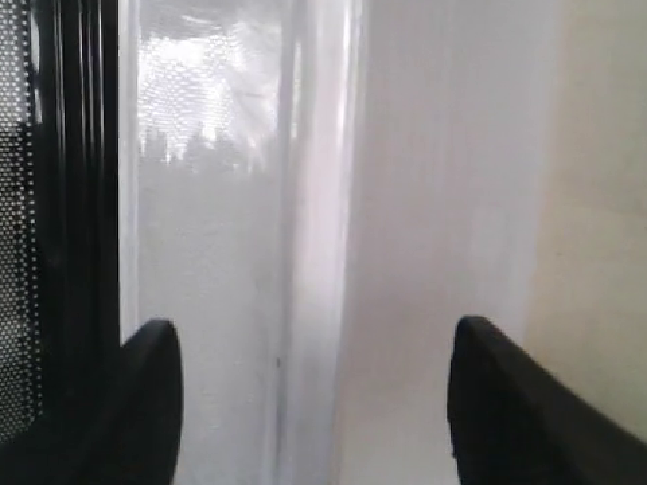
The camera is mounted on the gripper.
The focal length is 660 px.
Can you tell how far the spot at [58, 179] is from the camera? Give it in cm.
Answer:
About 27.8 cm.
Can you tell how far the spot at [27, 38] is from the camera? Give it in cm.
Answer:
About 26.1 cm.
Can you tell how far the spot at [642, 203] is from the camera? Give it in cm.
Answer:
About 13.0 cm.
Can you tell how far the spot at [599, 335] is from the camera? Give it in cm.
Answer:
About 14.2 cm.
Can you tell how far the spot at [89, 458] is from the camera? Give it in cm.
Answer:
About 7.5 cm.
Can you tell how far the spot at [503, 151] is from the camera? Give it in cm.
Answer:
About 15.2 cm.
